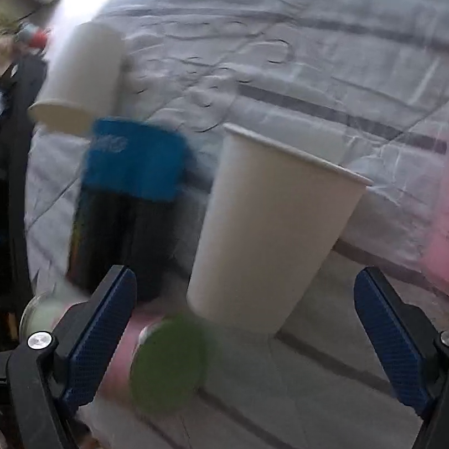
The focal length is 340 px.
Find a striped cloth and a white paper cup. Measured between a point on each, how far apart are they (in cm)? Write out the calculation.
Striped cloth: at (340, 20), depth ≈ 19.5 cm
White paper cup: at (282, 205), depth ≈ 13.4 cm
Difference in the image plane ≈ 12.2 cm
Depth difference = 19.5 - 13.4 = 6.1 cm
Distance = sqrt(difference in the image plane^2 + depth difference^2) = sqrt(12.2^2 + 6.1^2) = 13.6 cm
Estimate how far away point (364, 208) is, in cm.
17.2
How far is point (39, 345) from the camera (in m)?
0.07
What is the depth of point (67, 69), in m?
0.23
